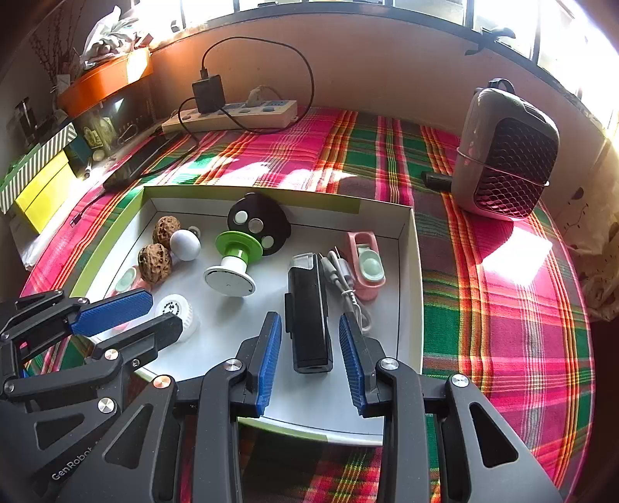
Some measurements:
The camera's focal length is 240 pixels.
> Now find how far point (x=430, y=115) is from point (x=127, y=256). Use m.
0.493 m.
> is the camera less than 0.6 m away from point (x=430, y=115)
Yep.
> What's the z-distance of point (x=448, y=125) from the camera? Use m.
0.329 m.
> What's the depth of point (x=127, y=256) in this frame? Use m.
0.178 m.
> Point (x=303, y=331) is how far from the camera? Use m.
0.114 m.
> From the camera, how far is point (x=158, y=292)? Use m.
0.158 m.
